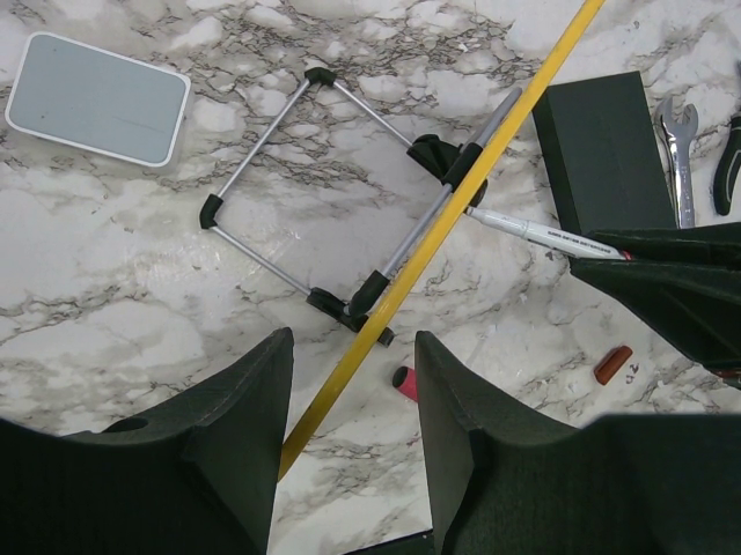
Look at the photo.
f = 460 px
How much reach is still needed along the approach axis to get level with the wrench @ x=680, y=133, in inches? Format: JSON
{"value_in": 12.0}
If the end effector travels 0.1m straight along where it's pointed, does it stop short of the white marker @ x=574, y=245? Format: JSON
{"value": false}
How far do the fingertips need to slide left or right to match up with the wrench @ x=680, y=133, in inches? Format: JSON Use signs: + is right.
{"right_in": 11.8}
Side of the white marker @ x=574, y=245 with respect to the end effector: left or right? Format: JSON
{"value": "right"}
